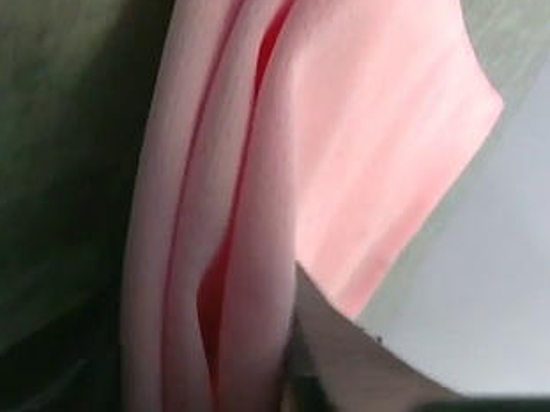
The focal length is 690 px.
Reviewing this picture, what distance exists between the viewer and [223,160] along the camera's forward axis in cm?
10.2

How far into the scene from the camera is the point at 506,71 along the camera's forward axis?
453 mm

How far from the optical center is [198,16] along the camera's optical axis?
3.88 inches

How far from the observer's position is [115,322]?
0.327 feet

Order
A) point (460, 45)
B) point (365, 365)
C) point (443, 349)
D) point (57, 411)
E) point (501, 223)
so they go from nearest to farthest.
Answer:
1. point (57, 411)
2. point (365, 365)
3. point (460, 45)
4. point (501, 223)
5. point (443, 349)

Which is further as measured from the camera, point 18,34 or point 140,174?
point 140,174

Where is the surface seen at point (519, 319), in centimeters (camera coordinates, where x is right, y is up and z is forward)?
(25.9, -12.0, 75.2)

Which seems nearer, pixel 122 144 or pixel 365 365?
pixel 365 365

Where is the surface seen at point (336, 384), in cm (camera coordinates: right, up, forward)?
(0.7, -2.0, 7.8)

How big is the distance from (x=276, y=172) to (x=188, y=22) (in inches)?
1.00

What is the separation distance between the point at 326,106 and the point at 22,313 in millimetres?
65

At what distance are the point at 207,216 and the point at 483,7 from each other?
0.23 metres

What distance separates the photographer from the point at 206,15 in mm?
99

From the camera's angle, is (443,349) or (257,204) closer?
(257,204)

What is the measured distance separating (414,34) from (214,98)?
0.229 ft

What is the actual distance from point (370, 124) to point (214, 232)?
70 mm

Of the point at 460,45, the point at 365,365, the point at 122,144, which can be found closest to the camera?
the point at 365,365

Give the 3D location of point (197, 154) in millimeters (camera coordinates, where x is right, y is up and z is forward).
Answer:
(-12, 8, 103)

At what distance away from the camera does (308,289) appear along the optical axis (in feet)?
0.38

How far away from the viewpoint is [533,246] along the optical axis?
28.80 inches

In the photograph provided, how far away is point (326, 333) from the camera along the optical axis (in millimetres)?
97

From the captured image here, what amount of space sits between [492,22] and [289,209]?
25.2 centimetres

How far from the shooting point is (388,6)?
0.12 meters
